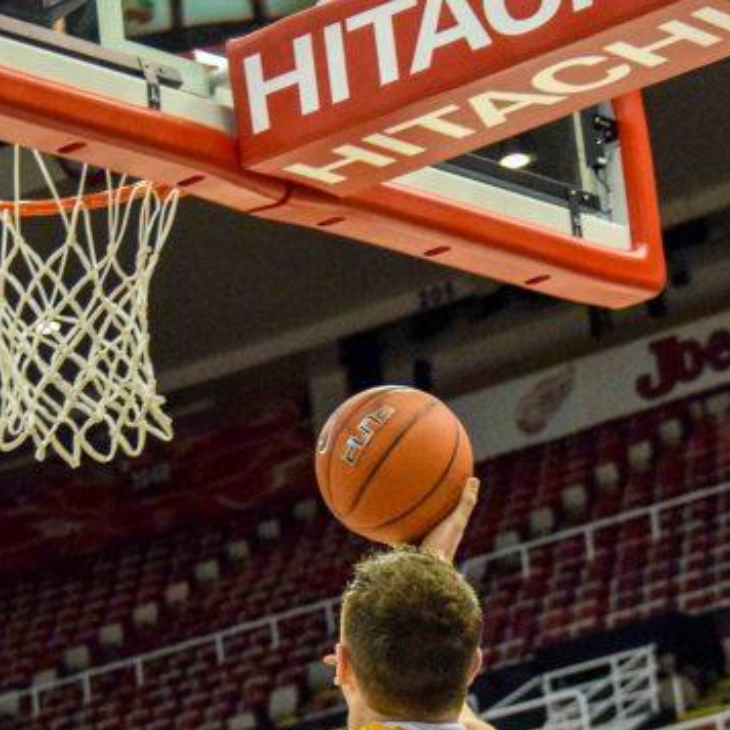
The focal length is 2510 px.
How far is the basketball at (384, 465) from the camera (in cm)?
429.7
